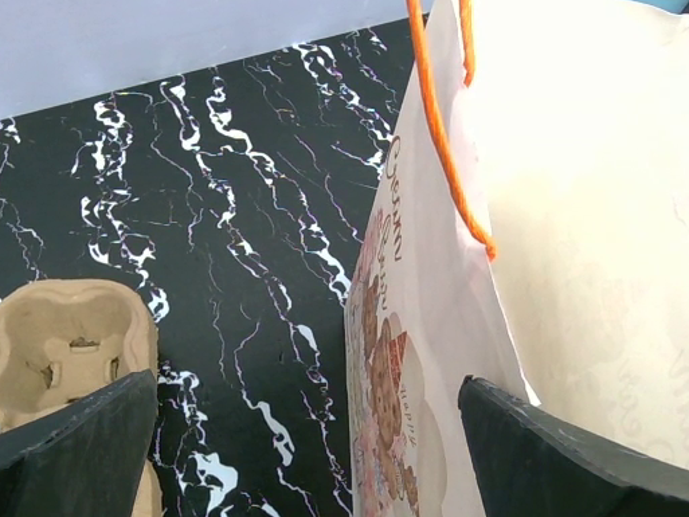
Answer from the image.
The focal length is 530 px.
Is the brown cup carrier at pixel [61, 339] inside a full-height crop that spans from the image's right edge to the gripper?
Answer:
No.
Which sideways direction, right or left, would bring the gripper nearer to the brown cup carrier at pixel [61, 339] as the camera sees it?
Answer:
Left.
